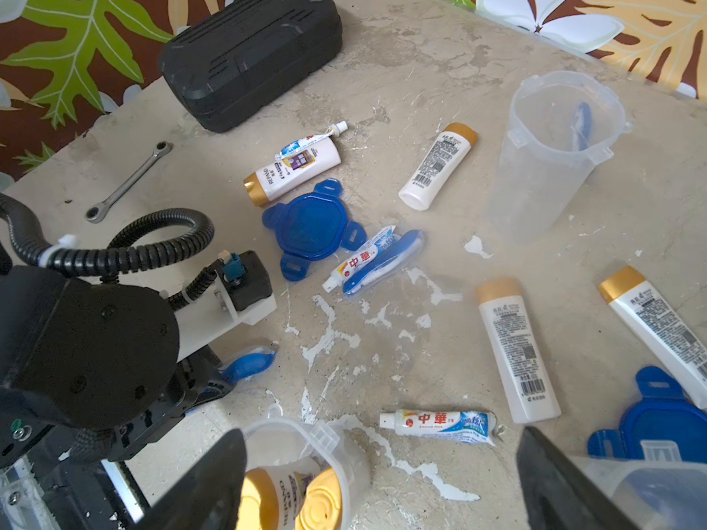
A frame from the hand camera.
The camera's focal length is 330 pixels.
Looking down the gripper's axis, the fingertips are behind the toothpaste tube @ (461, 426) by five inches.
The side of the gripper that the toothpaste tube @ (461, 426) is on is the right.
